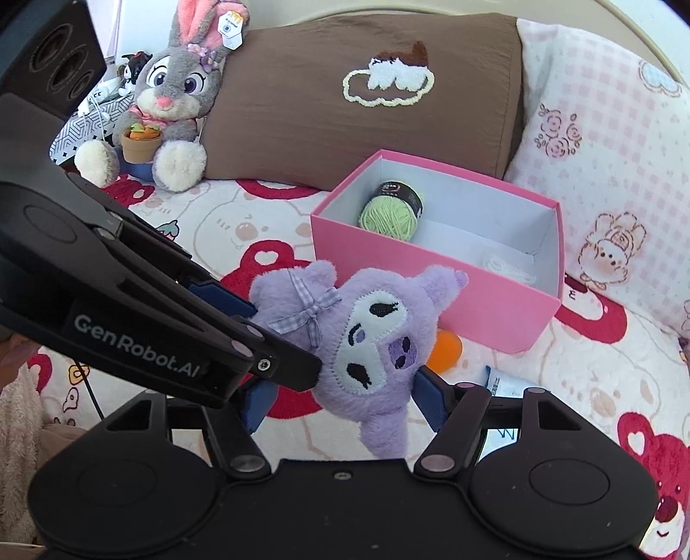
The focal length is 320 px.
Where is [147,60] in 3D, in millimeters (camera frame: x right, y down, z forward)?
(-876, -1072, 936)

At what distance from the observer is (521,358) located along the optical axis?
33.6 cm

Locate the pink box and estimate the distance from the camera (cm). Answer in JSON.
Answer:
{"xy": [496, 313], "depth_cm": 30.7}

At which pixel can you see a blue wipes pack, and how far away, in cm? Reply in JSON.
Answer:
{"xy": [504, 383], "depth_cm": 29.9}

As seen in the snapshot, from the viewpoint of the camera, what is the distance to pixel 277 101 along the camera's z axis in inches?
19.70

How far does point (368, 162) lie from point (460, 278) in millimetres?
331

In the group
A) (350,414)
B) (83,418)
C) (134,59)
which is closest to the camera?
(350,414)

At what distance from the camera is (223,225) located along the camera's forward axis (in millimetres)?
518

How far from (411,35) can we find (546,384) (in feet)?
1.722

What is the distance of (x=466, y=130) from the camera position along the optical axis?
0.390m

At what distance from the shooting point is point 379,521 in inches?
1.64

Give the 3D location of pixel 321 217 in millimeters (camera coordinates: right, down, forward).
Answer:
(-22, -88, 342)

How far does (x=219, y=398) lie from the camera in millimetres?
79

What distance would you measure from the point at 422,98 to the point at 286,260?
0.313 m

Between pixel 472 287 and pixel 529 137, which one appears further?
pixel 529 137

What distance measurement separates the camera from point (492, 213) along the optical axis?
43.5cm

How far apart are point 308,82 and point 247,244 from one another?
0.306m

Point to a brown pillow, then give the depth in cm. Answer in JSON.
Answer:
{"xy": [366, 107], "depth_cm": 43.5}

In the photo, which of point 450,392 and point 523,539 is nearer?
point 523,539

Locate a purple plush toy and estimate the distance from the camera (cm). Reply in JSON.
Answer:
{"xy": [366, 344], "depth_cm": 13.5}

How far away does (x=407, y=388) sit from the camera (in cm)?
13.7
